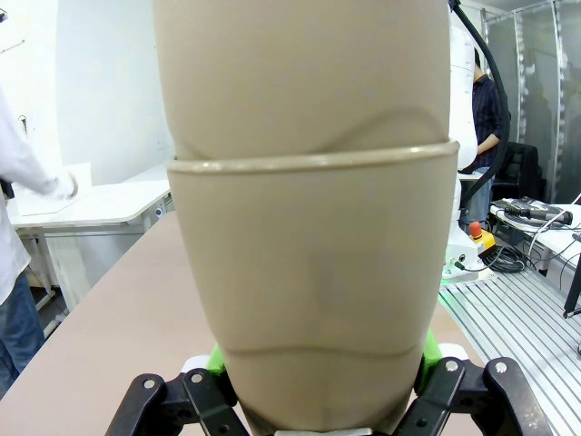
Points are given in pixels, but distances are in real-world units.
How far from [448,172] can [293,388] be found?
6.6cm

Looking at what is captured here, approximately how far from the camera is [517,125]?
3034 millimetres

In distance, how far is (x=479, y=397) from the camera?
7.9cm

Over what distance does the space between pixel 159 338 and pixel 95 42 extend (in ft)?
8.22

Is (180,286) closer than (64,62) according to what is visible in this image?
Yes

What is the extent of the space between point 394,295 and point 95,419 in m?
0.36

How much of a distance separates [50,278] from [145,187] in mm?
1368

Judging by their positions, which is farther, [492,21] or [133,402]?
[492,21]

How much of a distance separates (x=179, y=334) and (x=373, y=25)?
452 millimetres

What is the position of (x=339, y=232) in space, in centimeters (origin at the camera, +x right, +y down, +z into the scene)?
(0.9, 0.2, 6.1)

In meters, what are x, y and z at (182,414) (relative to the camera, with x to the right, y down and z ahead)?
(-0.035, 0.061, 0.090)

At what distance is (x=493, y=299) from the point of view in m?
0.69

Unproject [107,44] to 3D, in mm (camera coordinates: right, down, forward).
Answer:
(-1472, -1437, 2071)

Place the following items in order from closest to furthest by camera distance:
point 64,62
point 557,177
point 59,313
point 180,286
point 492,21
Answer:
1. point 180,286
2. point 64,62
3. point 59,313
4. point 557,177
5. point 492,21

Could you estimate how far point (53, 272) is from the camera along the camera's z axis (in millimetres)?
1939

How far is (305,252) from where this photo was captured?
6.3 centimetres

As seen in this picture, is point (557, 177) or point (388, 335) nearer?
point (388, 335)

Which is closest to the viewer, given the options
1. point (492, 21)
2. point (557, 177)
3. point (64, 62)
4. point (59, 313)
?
point (64, 62)

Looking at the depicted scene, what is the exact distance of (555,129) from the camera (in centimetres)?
249.1

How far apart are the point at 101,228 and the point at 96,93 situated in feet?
5.34

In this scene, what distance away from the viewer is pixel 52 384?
29.7cm

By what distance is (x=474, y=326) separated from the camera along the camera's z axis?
605 mm

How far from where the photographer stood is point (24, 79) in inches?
52.05
